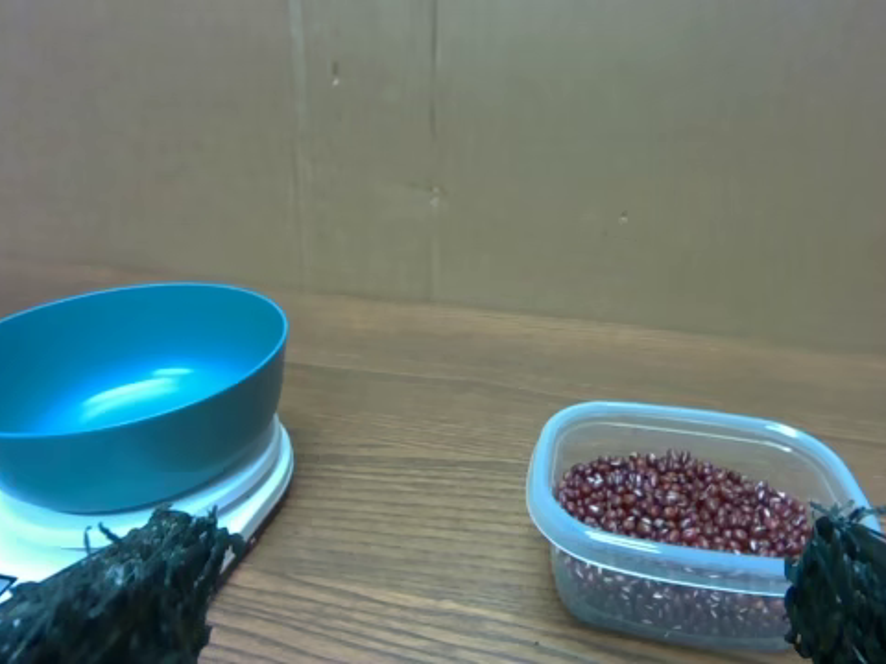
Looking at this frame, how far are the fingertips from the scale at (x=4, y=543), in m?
Distance is 0.330 m.
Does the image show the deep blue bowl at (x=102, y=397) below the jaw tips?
No.
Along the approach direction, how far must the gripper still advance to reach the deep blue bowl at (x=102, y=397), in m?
0.248 m ahead.
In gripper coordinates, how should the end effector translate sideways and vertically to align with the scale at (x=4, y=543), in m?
It's 0.254 m left and 0.148 m down.
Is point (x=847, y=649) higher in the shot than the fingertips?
No.
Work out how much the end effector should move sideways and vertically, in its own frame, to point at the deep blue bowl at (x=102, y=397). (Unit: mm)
Shift 261 mm left and 123 mm down.
